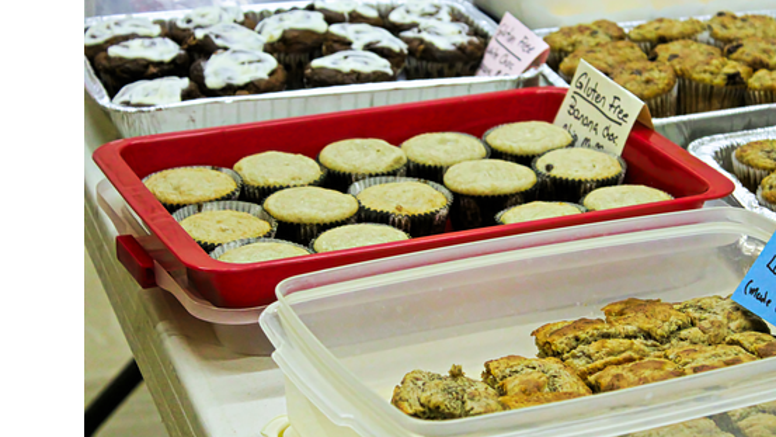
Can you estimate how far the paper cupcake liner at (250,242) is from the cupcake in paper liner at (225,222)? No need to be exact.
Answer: approx. 3 cm
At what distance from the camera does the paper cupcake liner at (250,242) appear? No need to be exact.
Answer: approx. 98 cm
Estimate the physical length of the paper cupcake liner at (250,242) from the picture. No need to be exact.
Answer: approx. 6 cm
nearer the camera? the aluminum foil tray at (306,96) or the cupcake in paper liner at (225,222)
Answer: the cupcake in paper liner
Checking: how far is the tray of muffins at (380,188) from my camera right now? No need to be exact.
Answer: approx. 107 cm
